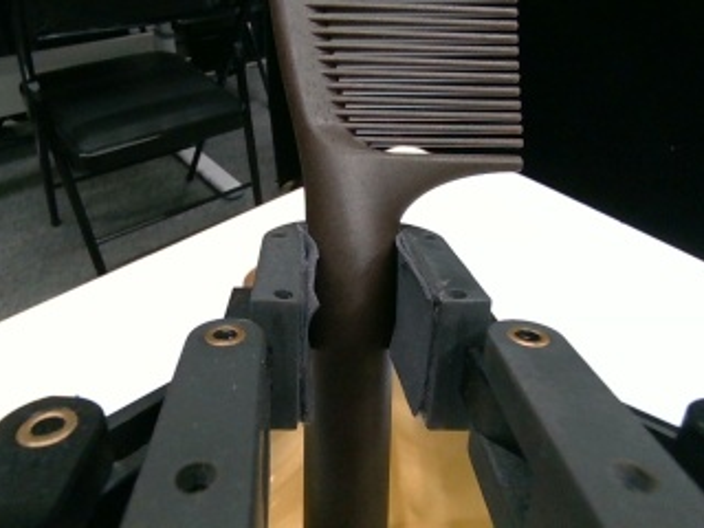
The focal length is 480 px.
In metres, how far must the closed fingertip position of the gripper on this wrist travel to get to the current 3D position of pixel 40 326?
0.27

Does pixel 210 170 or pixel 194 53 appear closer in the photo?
pixel 210 170

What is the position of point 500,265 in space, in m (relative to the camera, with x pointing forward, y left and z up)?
(0.357, -0.108, -0.001)

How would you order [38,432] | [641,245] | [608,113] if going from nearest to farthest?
[38,432] → [641,245] → [608,113]

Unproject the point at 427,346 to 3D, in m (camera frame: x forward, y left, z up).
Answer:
(0.083, -0.013, -0.014)

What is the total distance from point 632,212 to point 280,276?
1.08 m

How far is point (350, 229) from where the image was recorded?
9.8 centimetres

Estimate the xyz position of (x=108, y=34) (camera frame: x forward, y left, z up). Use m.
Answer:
(1.295, 0.688, 0.651)

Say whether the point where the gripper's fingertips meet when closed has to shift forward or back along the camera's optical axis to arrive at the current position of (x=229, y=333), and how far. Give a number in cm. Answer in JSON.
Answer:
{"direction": "back", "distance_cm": 4.0}

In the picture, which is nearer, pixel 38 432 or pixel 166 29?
pixel 38 432

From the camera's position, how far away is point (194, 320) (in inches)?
12.36

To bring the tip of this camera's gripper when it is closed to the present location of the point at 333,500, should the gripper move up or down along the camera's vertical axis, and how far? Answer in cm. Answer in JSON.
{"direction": "down", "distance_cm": 4.6}

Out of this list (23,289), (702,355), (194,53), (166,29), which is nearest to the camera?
(702,355)

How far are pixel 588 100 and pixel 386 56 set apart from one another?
3.323 feet

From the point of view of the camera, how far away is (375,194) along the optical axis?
98 mm

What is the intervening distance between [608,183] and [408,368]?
1.06 metres

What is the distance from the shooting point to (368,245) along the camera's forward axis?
0.10 m

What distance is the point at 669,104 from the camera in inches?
34.24

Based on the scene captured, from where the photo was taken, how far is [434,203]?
409 mm

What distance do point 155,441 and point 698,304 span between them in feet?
1.30

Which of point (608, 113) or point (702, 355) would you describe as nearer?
point (702, 355)

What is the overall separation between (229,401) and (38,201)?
1.65m

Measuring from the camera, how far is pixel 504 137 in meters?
0.10

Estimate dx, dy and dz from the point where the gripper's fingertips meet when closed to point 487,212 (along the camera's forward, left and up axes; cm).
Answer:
(29.4, -11.1, 5.1)

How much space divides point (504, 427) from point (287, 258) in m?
0.05

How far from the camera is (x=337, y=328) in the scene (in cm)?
10.1

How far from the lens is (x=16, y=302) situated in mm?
1101
